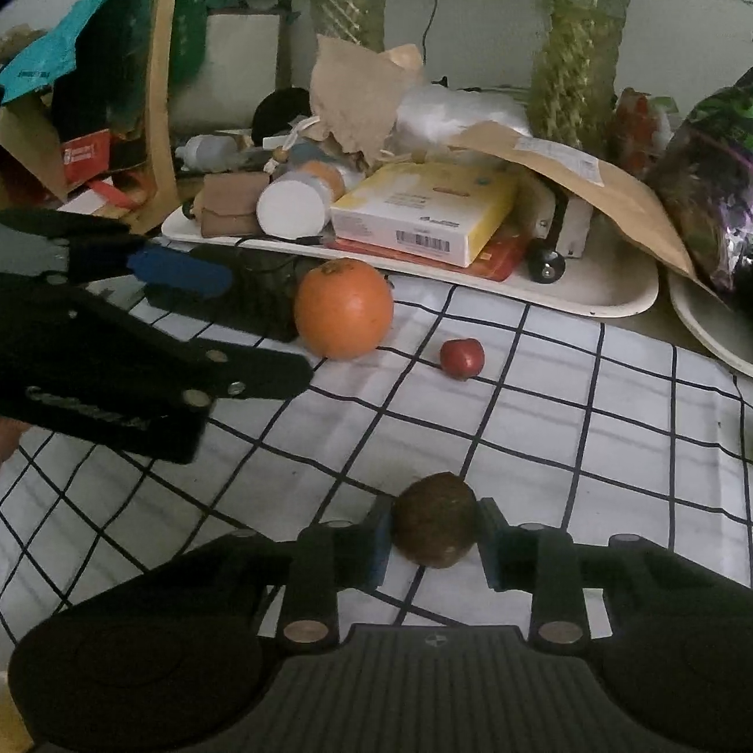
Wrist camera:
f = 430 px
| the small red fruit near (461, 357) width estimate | 2.1 cm. |
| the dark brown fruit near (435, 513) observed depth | 13.4 cm. |
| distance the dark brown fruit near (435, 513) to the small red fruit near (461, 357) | 9.4 cm. |
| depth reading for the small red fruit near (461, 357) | 20.8 cm. |
